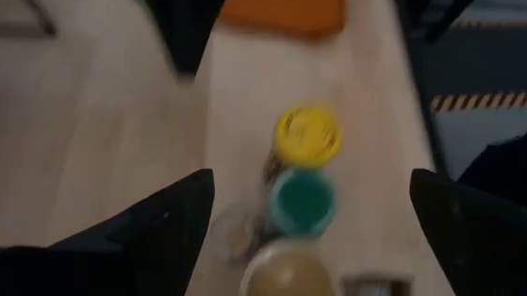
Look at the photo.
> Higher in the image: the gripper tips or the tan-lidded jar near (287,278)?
In the image, the gripper tips appear higher than the tan-lidded jar near (287,278).
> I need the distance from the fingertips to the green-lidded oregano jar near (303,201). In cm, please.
Distance from the claw tips to the green-lidded oregano jar near (303,201) is estimated at 7.8 cm.
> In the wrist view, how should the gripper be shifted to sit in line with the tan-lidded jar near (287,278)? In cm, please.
Lining the jaws up with the tan-lidded jar near (287,278) requires a translation of 1.0 cm to the left and 7.5 cm down.
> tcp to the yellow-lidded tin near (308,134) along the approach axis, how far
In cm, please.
The remaining forward travel before the fingers are even with the yellow-lidded tin near (308,134) is 9.1 cm.
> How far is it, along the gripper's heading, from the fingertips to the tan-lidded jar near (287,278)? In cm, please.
Along the gripper's pointing direction, the tan-lidded jar near (287,278) lies ahead of the fingertips by 2.8 cm.
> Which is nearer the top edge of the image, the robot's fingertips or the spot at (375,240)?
The robot's fingertips are closer to the top edge than the spot at (375,240).
